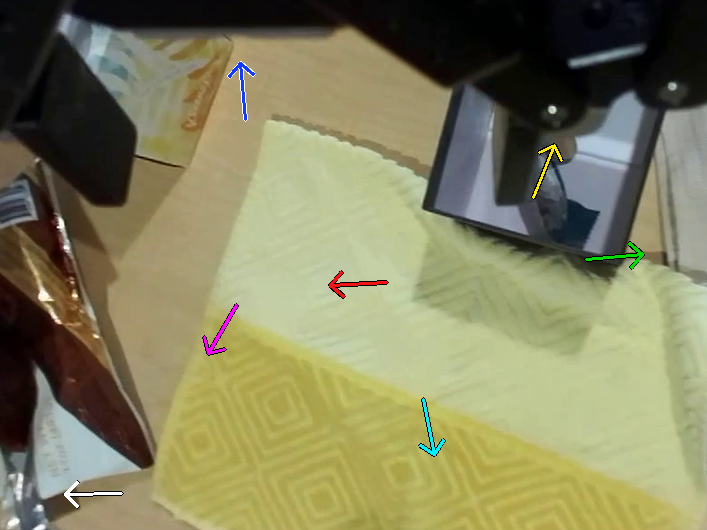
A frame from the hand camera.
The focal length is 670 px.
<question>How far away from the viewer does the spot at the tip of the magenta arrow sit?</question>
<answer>~56.3 cm</answer>
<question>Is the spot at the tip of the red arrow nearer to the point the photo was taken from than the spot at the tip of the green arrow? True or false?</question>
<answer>false</answer>
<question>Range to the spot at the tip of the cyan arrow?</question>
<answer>~49.5 cm</answer>
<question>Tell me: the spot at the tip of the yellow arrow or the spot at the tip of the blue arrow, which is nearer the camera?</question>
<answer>the spot at the tip of the yellow arrow</answer>
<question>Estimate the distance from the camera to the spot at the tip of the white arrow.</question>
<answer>~61.8 cm</answer>
